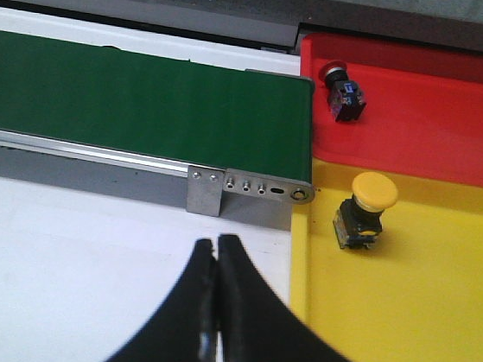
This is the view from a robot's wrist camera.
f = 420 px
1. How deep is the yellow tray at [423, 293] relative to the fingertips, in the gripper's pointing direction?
Roughly 21.5 centimetres.
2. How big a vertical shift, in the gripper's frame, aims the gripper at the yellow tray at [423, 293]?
Approximately 17.7 centimetres down.
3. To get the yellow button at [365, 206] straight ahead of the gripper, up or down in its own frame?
Shift down.
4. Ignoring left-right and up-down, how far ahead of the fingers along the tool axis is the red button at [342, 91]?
Estimated 41.0 centimetres.
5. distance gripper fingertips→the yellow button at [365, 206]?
27.0 centimetres away.
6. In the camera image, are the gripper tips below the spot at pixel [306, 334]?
No.
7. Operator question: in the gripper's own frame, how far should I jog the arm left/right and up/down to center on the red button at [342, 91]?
It's 14.9 centimetres right and 3.8 centimetres down.
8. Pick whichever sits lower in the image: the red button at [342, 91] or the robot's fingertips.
In the image, the robot's fingertips appear lower than the red button at [342, 91].
